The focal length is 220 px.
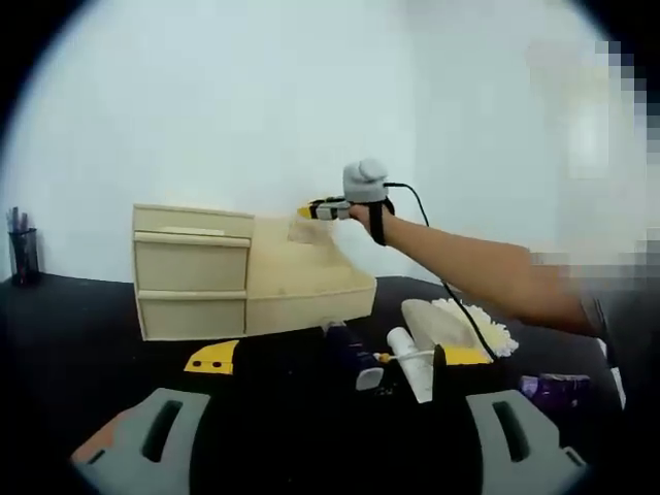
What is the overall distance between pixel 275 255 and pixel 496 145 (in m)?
0.696

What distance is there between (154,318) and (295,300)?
0.177 metres

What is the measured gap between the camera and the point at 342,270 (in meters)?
0.403

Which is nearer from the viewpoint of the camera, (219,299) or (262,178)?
(219,299)

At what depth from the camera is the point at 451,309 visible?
0.346 m

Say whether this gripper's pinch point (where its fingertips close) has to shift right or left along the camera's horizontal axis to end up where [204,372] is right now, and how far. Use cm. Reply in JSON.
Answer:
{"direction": "left", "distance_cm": 5.4}

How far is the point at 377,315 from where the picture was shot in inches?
14.55

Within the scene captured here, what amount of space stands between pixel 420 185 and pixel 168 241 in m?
0.750

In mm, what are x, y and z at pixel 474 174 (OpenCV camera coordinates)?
(442, -230, 553)

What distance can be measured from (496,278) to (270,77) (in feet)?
1.894

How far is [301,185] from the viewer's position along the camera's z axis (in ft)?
1.570

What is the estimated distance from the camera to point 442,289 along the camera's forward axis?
0.614 metres

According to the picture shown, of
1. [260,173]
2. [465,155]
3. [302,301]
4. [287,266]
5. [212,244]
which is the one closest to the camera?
[212,244]

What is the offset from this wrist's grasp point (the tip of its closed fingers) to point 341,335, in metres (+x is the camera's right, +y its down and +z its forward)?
(0.011, 0.047, 0.106)

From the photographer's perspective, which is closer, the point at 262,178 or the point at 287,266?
the point at 287,266

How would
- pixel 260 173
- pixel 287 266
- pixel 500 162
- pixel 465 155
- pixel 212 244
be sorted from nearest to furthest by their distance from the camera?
pixel 212 244 → pixel 287 266 → pixel 260 173 → pixel 500 162 → pixel 465 155

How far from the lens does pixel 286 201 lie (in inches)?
18.21

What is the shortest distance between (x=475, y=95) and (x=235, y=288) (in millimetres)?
879

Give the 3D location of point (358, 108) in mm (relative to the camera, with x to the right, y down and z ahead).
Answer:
(71, -407, 541)

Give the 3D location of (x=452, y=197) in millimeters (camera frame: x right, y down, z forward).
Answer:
(383, -165, 620)

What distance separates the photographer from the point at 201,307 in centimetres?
19.8

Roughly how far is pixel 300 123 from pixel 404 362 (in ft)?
1.656

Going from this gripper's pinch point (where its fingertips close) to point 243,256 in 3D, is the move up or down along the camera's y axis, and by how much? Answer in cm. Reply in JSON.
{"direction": "up", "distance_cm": 4.2}

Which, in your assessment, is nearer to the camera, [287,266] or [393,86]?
[287,266]

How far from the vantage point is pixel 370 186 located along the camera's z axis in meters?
0.345

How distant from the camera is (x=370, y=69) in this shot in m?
0.543

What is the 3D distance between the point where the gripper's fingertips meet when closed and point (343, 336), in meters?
0.114
